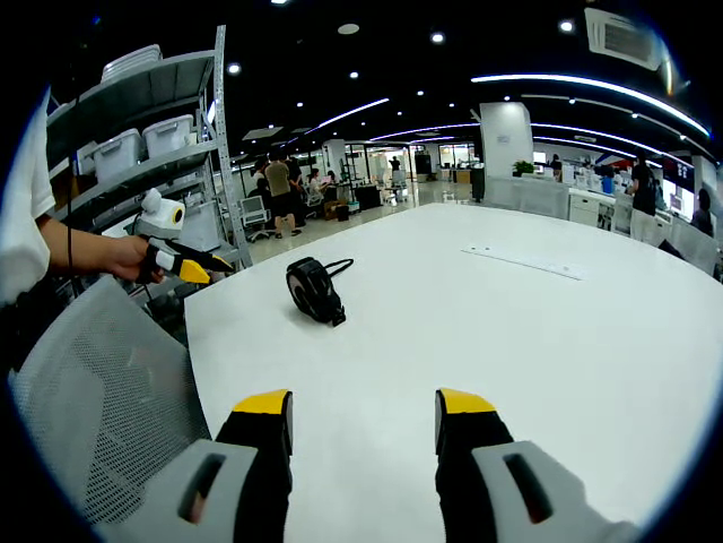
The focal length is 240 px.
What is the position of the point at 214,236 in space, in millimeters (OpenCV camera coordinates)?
(-808, -225, 1079)

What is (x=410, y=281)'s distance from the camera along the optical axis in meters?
0.428

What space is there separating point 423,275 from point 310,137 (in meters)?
6.169

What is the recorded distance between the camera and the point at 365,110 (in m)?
4.510

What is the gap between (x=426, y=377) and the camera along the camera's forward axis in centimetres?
22.8

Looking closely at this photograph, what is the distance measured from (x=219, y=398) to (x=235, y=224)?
935 mm

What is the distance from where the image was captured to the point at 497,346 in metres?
0.245

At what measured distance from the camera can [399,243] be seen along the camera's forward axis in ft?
2.057

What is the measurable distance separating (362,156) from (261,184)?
8.771ft

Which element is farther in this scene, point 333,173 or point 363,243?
point 333,173

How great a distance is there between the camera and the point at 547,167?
3.770 meters

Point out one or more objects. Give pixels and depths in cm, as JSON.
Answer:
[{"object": "tape measure", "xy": [313, 289], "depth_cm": 32.6}]

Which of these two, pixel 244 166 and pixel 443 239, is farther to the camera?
pixel 244 166

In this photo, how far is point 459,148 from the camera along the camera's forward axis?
4.870 metres

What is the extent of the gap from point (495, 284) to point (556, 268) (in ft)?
0.572

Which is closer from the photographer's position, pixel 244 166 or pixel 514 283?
pixel 514 283

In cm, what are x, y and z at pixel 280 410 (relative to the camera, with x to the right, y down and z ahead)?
(-3.5, 5.4, 8.4)

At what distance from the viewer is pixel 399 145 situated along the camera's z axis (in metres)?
5.004
